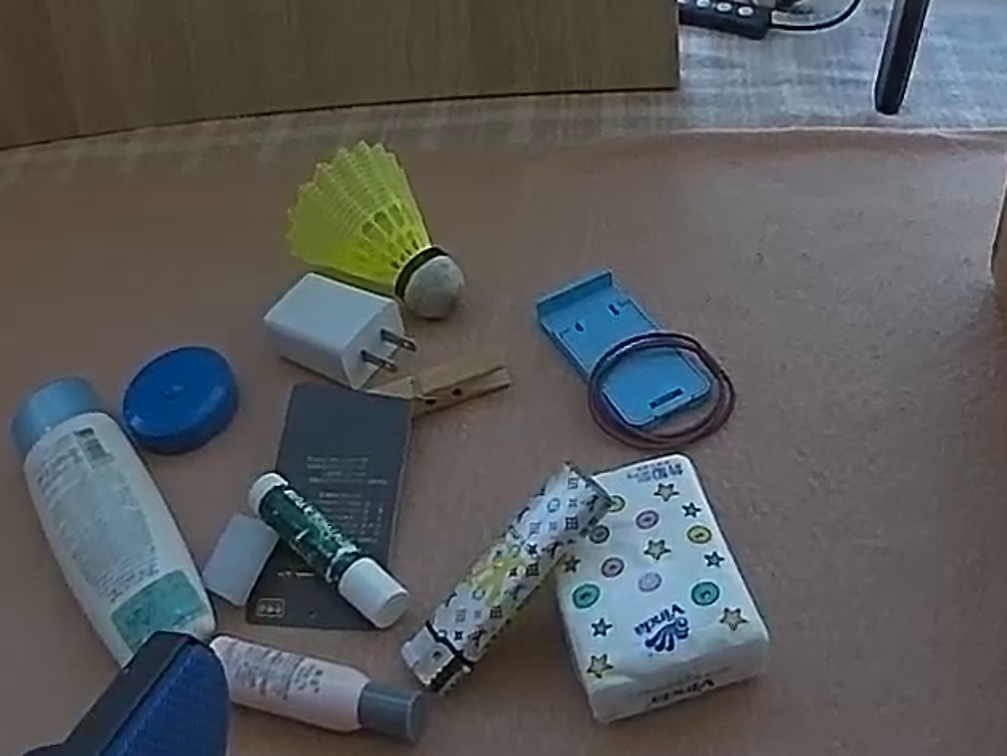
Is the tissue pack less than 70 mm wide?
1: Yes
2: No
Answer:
1: Yes
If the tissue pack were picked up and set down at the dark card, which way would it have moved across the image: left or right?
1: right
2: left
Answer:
2: left
